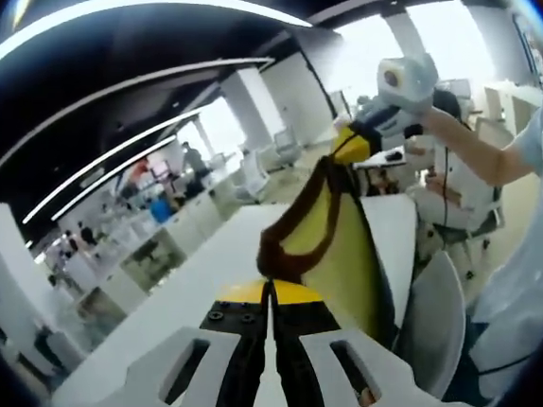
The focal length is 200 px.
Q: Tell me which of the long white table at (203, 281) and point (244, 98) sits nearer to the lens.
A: the long white table at (203, 281)
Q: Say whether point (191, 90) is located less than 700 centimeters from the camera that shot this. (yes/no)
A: yes
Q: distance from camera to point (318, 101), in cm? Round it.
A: 461 centimeters
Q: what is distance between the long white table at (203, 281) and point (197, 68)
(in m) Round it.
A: 3.51 meters
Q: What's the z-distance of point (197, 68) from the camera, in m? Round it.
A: 2.81 meters
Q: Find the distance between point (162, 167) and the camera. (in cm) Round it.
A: 488 centimeters
